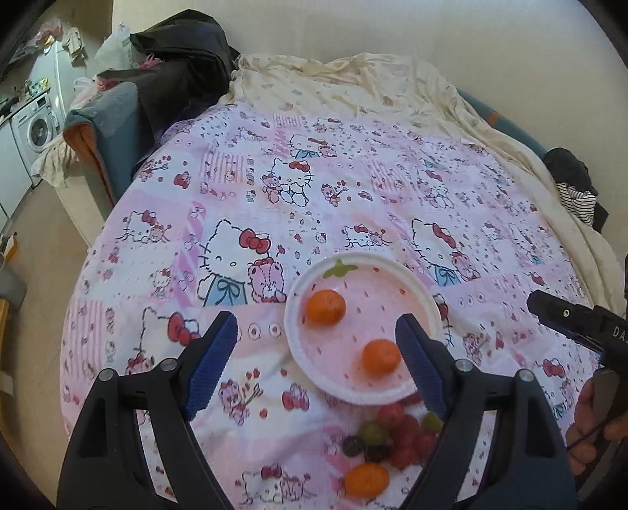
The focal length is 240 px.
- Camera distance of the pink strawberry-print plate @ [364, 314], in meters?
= 0.298
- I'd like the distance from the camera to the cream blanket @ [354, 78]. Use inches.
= 39.8
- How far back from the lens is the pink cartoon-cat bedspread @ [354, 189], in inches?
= 17.3
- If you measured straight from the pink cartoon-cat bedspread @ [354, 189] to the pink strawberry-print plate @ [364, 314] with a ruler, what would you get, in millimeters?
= 243
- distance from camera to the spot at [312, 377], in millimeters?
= 216
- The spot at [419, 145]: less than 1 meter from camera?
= yep
